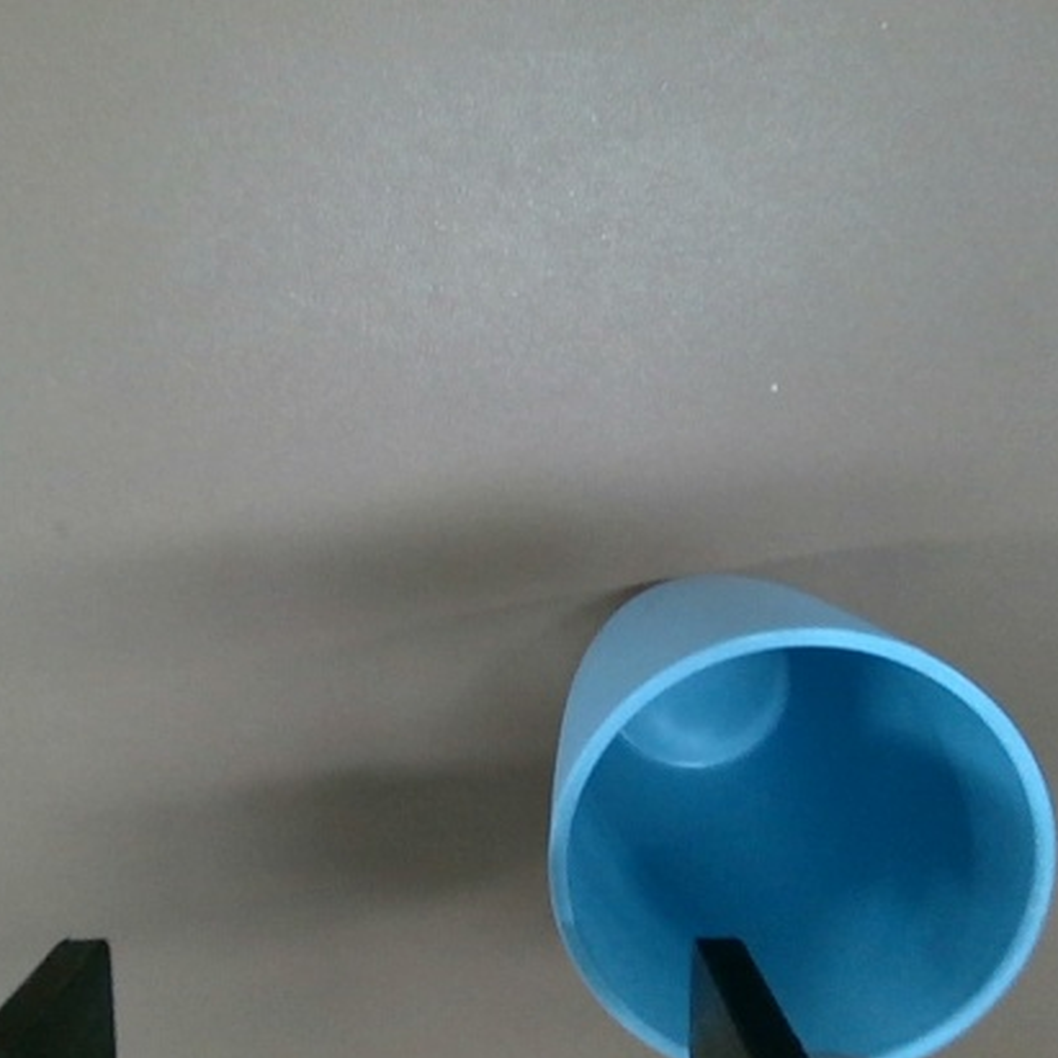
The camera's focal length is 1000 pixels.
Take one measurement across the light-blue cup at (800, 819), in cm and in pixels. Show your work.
Real size ≈ 8.1 cm
Opposite edges: (552, 814), (1054, 826)
Size in the image = √((1054 - 552)² + (826 - 814)²) = 502 px
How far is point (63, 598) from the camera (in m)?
0.26
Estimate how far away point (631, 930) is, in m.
0.20
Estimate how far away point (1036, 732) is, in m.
0.26
